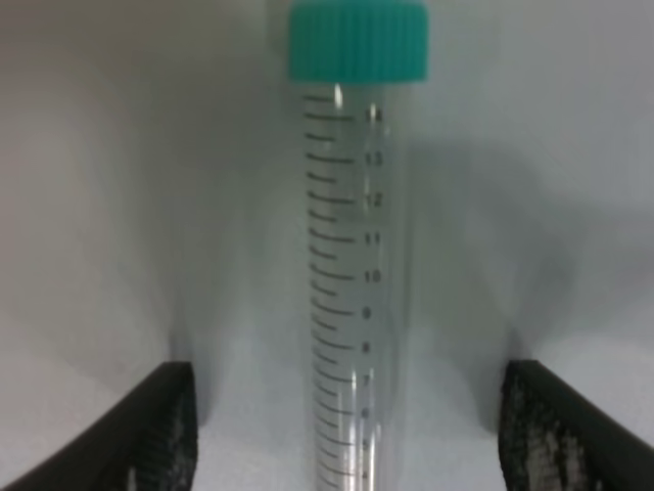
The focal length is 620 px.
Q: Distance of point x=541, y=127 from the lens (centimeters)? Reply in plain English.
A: Close to 11.4 centimetres.
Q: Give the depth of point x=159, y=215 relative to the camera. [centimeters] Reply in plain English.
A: I'd say 11.7 centimetres.
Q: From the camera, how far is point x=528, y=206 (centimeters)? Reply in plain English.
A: Roughly 11.7 centimetres from the viewpoint.
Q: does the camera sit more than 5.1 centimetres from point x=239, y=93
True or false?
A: true
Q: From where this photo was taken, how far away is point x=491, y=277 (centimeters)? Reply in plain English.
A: It's 12.1 centimetres away.
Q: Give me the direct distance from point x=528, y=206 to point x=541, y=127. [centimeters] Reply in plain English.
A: That's roughly 1.5 centimetres.
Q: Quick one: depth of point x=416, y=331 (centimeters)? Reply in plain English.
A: It's roughly 12.4 centimetres from the lens.
